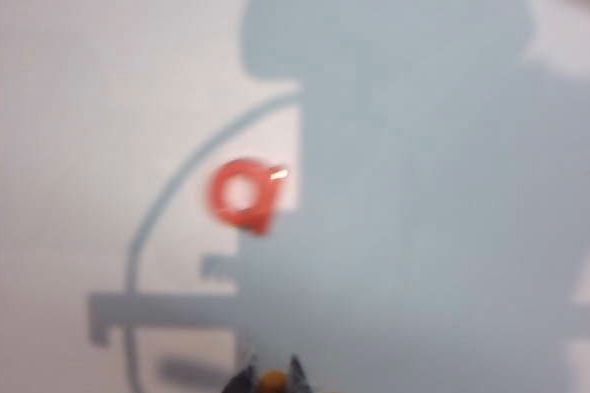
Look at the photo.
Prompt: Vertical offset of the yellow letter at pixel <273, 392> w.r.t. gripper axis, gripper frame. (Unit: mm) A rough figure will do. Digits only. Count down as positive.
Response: +6

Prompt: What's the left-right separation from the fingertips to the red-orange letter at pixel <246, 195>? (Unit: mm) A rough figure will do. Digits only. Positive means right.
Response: -13

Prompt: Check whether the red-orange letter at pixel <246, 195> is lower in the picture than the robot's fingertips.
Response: No

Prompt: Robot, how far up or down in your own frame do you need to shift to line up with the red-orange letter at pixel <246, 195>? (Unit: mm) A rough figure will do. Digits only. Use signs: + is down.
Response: -6

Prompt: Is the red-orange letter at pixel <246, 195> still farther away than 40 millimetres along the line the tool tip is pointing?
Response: Yes

